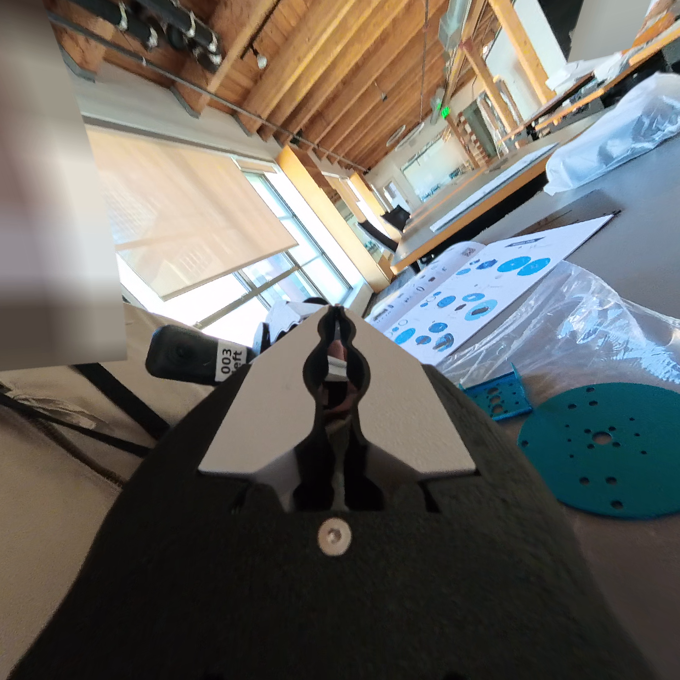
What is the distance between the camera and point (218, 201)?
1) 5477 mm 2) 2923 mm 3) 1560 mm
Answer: 2)
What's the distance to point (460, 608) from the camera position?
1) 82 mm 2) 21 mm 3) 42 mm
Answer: 3)
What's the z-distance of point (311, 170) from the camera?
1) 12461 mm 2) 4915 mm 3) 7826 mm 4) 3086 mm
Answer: 2)
